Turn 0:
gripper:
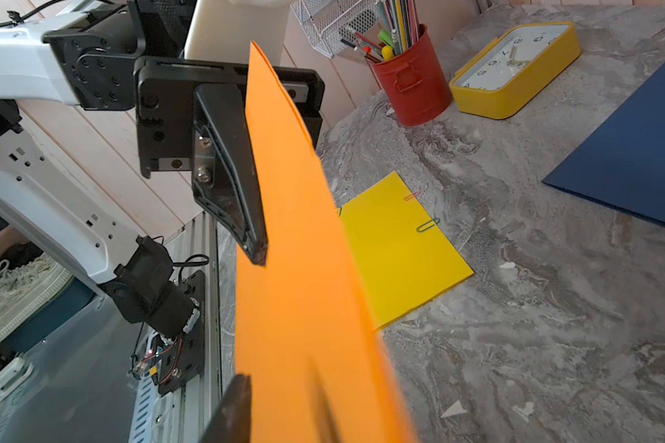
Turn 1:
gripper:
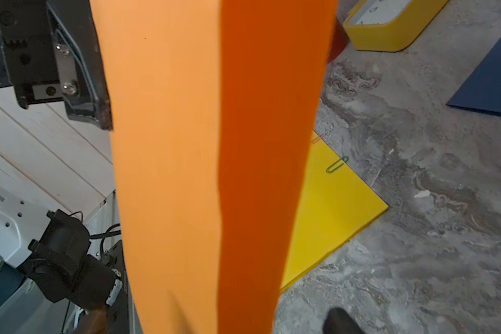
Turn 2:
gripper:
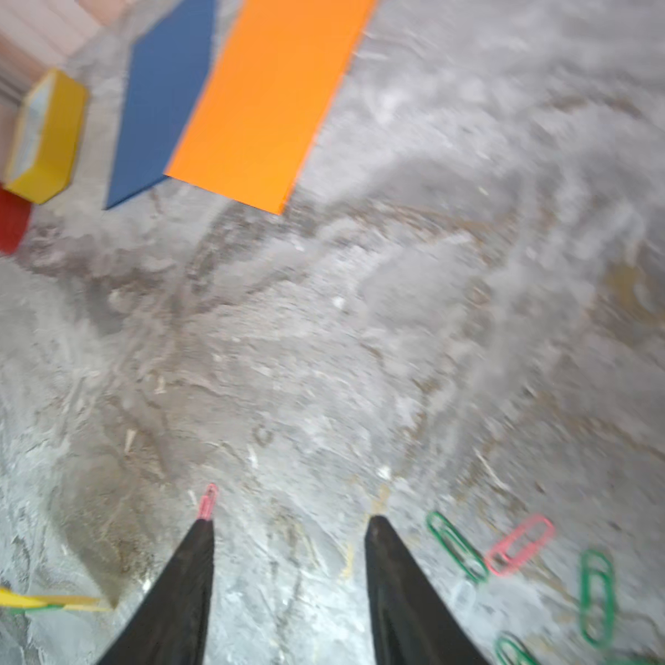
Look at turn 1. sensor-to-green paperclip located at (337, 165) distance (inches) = 15.7
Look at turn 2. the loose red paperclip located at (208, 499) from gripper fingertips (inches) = 6.3
